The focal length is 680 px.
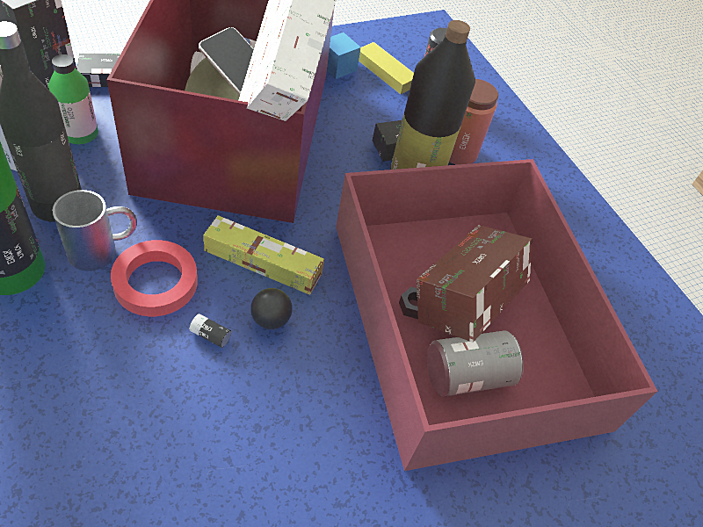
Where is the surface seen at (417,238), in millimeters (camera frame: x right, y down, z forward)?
(105, -40, 1074)

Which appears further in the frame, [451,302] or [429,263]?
[429,263]

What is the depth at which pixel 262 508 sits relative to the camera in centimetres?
79.4

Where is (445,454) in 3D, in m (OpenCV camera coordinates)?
(0.114, 0.234, 0.828)

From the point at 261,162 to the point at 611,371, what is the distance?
21.97 inches

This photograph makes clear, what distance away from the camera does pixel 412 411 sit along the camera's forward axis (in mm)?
785

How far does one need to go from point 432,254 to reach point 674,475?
0.450 meters

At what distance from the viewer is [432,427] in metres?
0.753

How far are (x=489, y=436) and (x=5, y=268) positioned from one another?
649 millimetres

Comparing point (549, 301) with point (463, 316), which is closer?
point (463, 316)

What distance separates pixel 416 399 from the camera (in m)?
0.772

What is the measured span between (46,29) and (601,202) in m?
0.951

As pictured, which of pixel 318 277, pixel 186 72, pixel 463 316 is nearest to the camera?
pixel 463 316

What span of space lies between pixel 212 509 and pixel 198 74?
0.652 metres

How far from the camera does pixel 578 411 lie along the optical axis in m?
0.813

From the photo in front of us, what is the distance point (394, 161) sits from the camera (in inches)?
42.71

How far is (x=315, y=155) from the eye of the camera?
116.3cm

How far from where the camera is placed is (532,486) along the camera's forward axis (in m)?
0.853

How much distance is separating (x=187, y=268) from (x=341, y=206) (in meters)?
0.244

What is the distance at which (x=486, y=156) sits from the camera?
1.217 metres

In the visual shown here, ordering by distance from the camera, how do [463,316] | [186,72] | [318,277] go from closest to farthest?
[463,316] → [318,277] → [186,72]

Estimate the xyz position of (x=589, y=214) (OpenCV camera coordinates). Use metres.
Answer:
(0.408, -0.084, 1.162)

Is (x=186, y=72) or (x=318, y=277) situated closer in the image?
(x=318, y=277)
